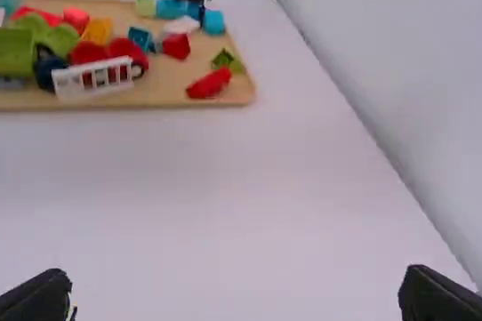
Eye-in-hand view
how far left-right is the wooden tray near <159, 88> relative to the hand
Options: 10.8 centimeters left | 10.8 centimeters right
10.8 centimeters left

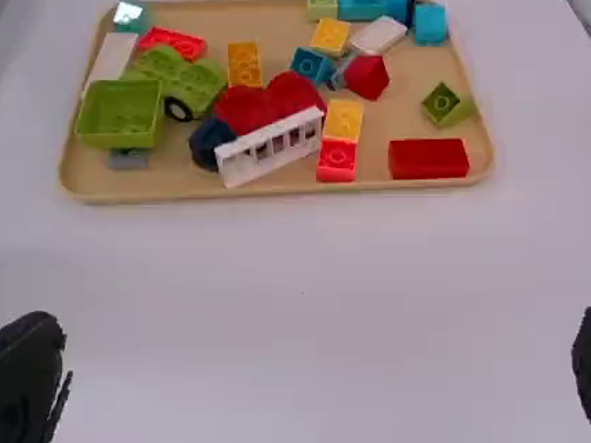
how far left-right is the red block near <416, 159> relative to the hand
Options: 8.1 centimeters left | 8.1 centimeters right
8.1 centimeters right

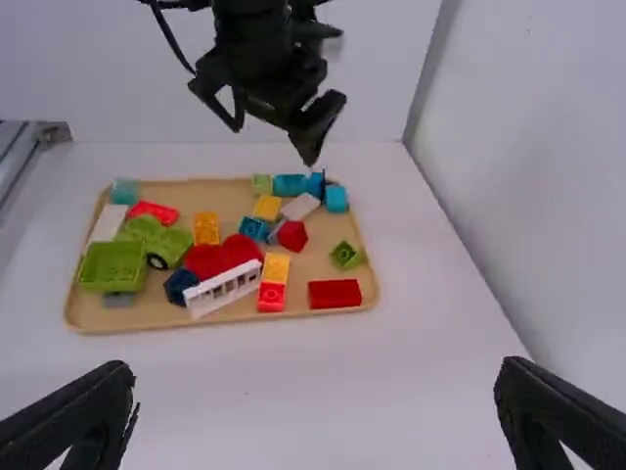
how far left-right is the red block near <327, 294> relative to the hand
1.4 centimeters right

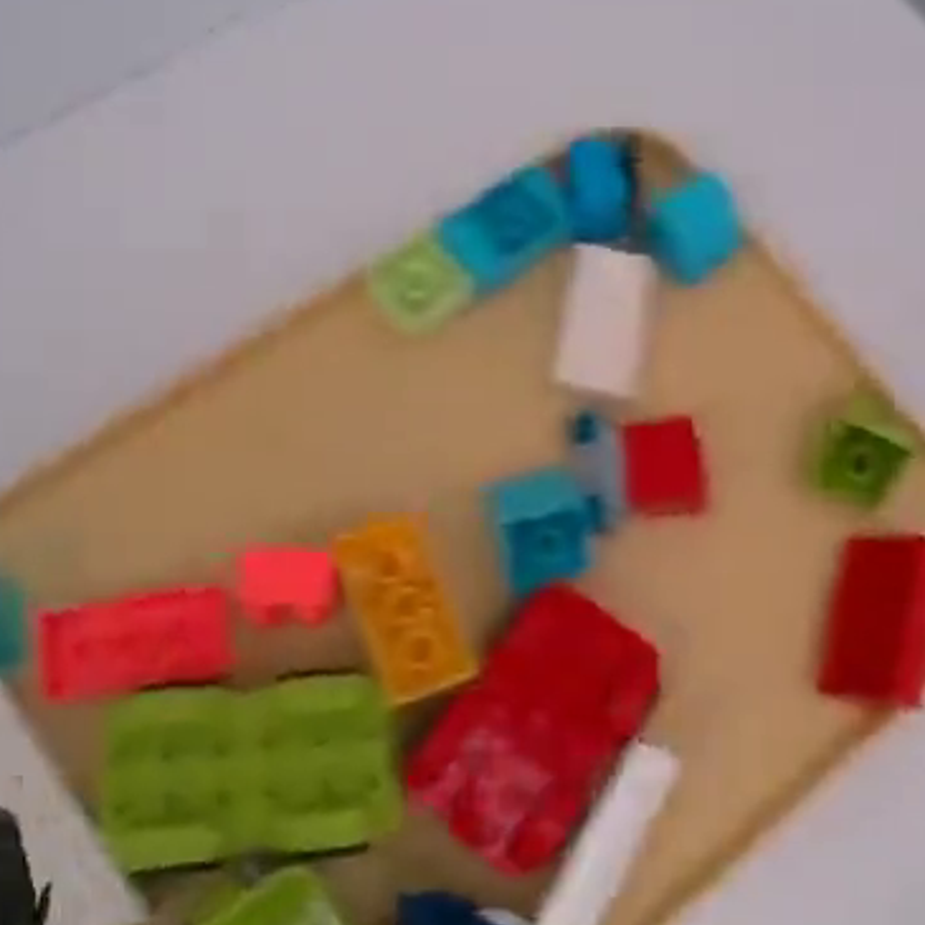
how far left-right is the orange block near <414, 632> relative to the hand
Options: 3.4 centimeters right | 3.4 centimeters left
3.4 centimeters left

